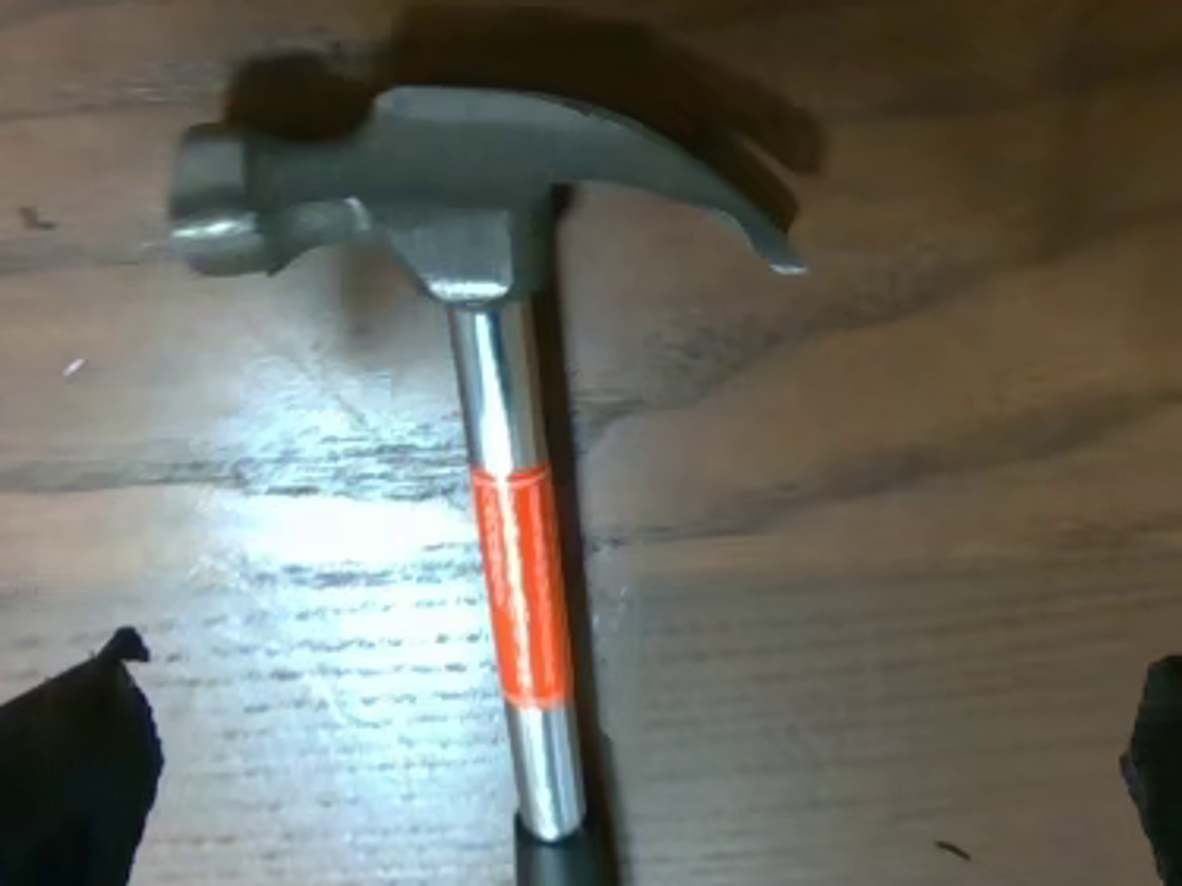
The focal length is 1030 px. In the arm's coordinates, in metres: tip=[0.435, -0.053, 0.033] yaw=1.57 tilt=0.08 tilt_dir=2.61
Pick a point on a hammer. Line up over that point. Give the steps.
Hammer: at (430, 184)
Where the gripper would land: (620, 512)
Gap right in the picture ~ -0.020 m
Gap up in the picture ~ 0.046 m
Picture right, in the arm's axes = (cos(yaw), sin(yaw)) = (cos(1.57), sin(1.57)) = (0.001, 1.000)
Picture up, in the arm's axes = (-sin(yaw), cos(yaw)) = (-1.000, 0.001)
Move = gap right * picture right + gap up * picture up = -0.020 * (0.001, 1.000) + 0.046 * (-1.000, 0.001) = (-0.046, -0.020) m
Goal = tip + move = (0.435, -0.053) + (-0.046, -0.020) = (0.389, -0.073) m
Distance to move = sqrt((-0.046)**2 + (-0.020)**2) = 0.050 m
Lined up before moving (within 0.02 m)? 0.050 >= 0.02, so no
